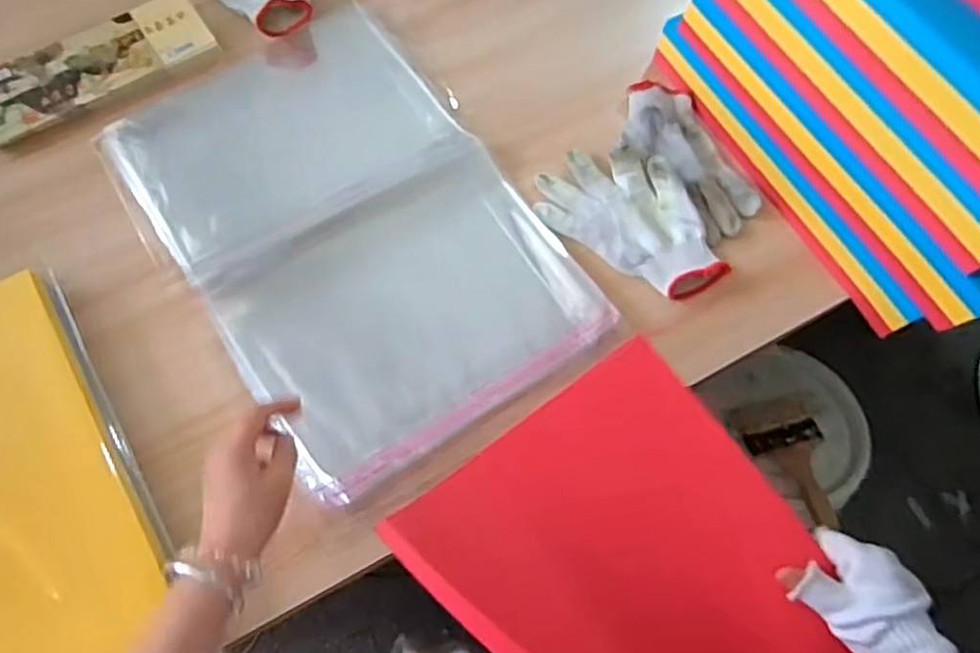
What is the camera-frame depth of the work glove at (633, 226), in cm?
67.5
